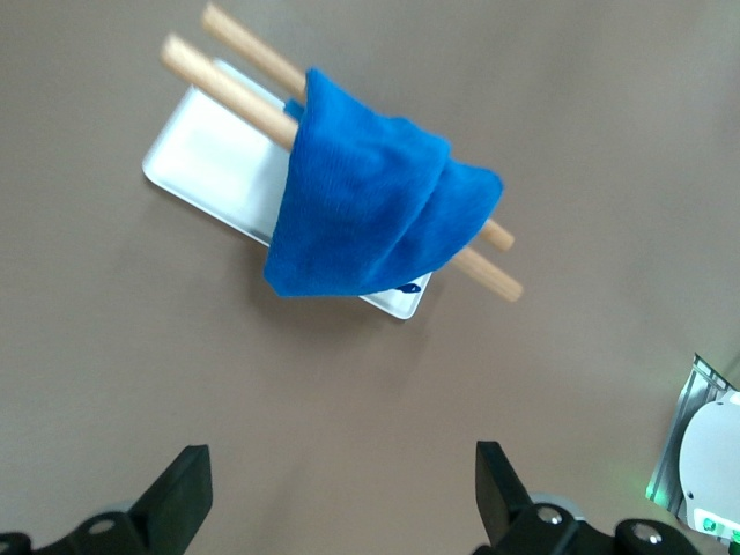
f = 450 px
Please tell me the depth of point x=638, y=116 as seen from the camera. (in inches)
21.2

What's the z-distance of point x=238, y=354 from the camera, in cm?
33.7

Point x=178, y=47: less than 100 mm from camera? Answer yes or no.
no

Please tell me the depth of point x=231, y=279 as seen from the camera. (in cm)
33.7

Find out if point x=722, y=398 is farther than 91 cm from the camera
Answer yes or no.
no

